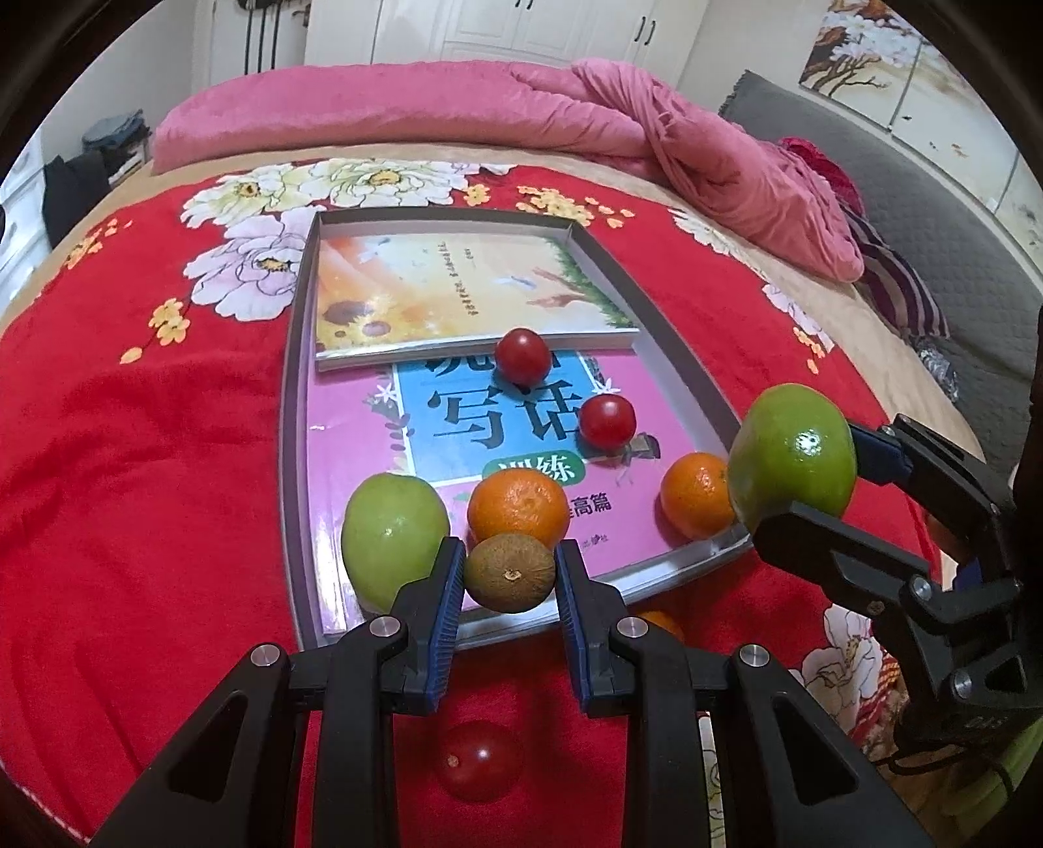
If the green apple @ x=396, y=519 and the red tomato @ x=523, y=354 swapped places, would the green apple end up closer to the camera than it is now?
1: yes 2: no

2

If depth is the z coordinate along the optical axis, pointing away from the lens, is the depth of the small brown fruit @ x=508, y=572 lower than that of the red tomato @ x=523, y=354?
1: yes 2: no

1

